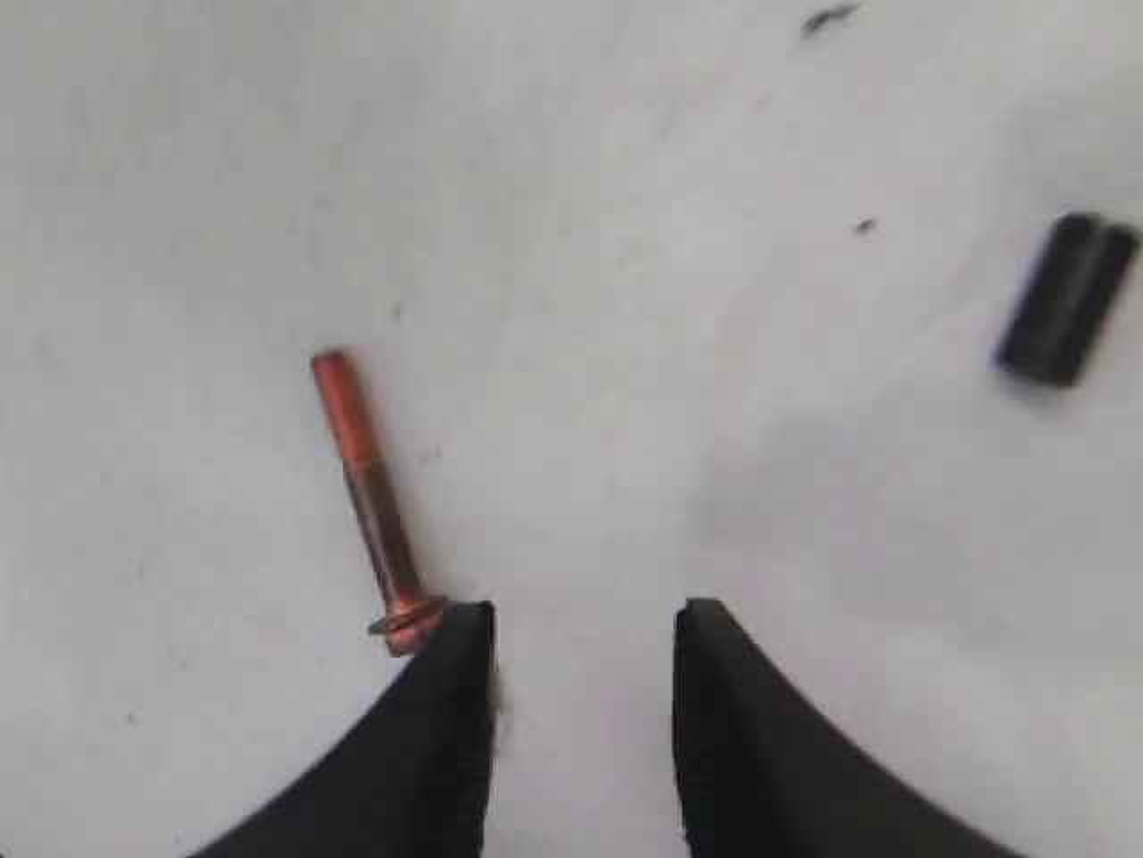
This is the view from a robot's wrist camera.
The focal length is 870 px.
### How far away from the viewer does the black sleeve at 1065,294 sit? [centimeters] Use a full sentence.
From the lens, the black sleeve at 1065,294 is about 17.9 centimeters away.

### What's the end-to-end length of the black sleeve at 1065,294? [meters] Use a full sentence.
The actual length of the black sleeve at 1065,294 is close to 0.036 meters.

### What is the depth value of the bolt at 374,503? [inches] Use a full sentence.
The bolt at 374,503 has a depth from the camera of 8.2 inches.

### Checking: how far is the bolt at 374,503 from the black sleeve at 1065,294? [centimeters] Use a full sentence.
The segment joining the bolt at 374,503 and the black sleeve at 1065,294 has a length of 15.7 centimeters.

